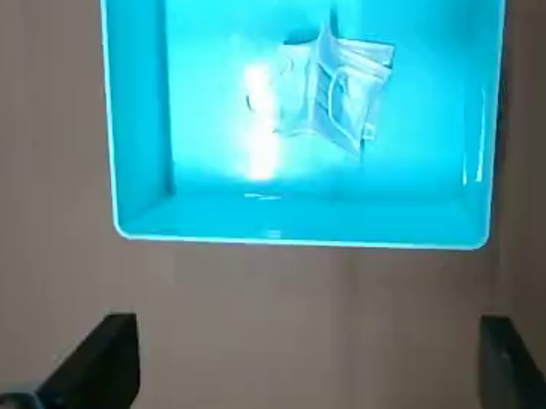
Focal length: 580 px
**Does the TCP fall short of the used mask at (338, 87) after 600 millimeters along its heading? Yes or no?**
No

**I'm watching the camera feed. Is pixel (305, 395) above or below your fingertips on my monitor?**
Below

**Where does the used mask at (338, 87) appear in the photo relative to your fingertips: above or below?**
Above

